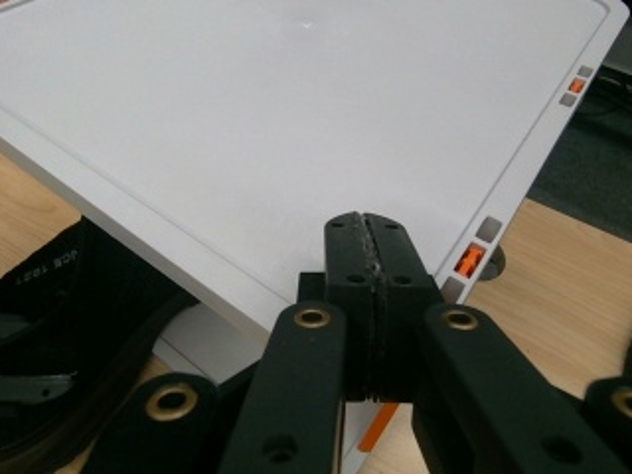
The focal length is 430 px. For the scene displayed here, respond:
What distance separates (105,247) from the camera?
0.684ft

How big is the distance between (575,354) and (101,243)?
0.295m

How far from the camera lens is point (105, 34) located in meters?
0.186

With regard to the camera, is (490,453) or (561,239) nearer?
(490,453)

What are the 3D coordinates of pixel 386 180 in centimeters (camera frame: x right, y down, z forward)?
(2.2, -1.8, 13.6)

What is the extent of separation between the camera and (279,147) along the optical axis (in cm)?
14.5

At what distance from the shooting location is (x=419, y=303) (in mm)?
77

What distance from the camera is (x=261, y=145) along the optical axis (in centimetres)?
14.5

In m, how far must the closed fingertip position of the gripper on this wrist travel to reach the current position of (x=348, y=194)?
0.027

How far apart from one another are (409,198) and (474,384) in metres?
0.082

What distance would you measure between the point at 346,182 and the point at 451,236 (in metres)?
0.036

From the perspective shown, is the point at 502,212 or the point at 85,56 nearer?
the point at 502,212

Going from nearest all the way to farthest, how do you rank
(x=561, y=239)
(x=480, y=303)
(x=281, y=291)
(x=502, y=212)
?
1. (x=281, y=291)
2. (x=502, y=212)
3. (x=480, y=303)
4. (x=561, y=239)

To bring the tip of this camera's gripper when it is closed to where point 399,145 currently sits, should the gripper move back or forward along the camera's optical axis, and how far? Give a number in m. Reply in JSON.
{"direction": "forward", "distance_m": 0.034}

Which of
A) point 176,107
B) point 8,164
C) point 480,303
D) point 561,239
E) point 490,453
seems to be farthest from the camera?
point 8,164

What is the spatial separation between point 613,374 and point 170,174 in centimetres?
29.7

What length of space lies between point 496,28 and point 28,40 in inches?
8.19

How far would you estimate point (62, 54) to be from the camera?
0.176 m

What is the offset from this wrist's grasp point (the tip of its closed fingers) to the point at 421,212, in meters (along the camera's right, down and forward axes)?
(0.020, -0.014, 0.015)

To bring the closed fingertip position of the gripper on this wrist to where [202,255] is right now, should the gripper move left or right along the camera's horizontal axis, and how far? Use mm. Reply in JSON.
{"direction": "left", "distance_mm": 41}

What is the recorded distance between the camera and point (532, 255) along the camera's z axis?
0.330 m

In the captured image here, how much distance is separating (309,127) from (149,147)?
5.4 centimetres

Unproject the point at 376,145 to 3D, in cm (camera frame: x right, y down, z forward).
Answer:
(2.1, -3.1, 14.6)

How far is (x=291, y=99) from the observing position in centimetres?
16.2

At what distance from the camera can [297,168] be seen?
13.8cm

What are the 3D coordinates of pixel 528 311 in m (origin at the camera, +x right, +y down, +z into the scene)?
(0.151, 0.052, 0.300)

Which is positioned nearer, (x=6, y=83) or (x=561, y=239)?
(x=6, y=83)
